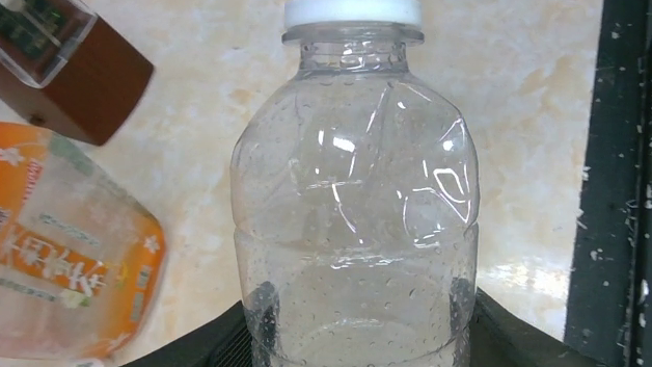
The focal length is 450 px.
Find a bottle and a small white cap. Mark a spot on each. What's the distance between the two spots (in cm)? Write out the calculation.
Bottle: at (354, 163), depth ≈ 9.0 cm
Small white cap: at (335, 7), depth ≈ 9.6 cm
Gap in the image plane ≈ 3.5 cm
Depth gap = 9.6 - 9.0 = 0.6 cm
Total distance = √(gap in the image plane² + depth gap²) = √(3.5² + 0.6²) = 3.6 cm
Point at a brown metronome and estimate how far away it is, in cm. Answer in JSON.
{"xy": [49, 55], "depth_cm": 33.2}
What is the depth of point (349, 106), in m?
0.093
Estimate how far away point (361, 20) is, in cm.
9.6
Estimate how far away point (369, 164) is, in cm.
9.0
